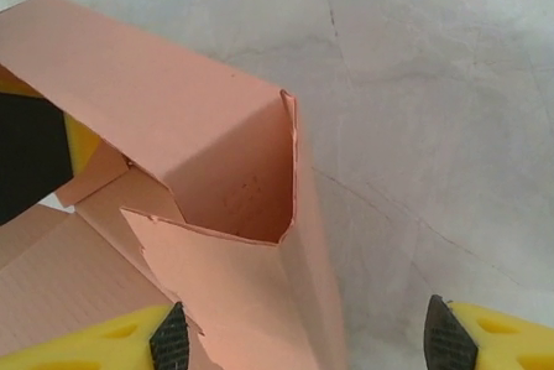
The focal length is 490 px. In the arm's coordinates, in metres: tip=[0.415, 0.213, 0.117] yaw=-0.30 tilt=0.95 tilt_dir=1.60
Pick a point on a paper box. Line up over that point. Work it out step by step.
Paper box: at (212, 213)
Going straight down, the gripper lands at: (425, 343)
Gap right in the picture ≈ -0.026 m
Gap up in the picture ≈ 0.027 m
Picture right, in the arm's axes = (cos(yaw), sin(yaw)) = (cos(-0.30), sin(-0.30)) = (0.955, -0.296)
Picture up, in the arm's axes = (-sin(yaw), cos(yaw)) = (0.296, 0.955)
Move = gap right × picture right + gap up × picture up = -0.026 × (0.955, -0.296) + 0.027 × (0.296, 0.955) = (-0.017, 0.033) m
New position = tip + move = (0.415, 0.213) + (-0.017, 0.033) = (0.398, 0.246) m
Length of the move = √((-0.017)² + 0.033²) = 0.037 m
Lined up already (within 0.02 m)? 0.037 ≥ 0.02, so no
